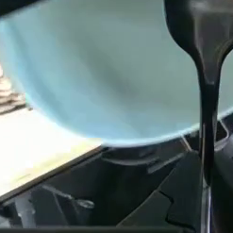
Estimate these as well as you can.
For this image, determine the depth of the dark fork at [206, 17]. Report lengths in m. Just the number.
=> 0.083
For this image, determine the depth of pixel [97, 133]. Report lengths in m. Just the number.
=> 0.111
Find the distance between pixel [106, 35] and the camera. Report lengths in m. Just the number.
=> 0.132
please estimate depth for pixel [165, 94]
Report lengths in m. Just the number.
=> 0.134
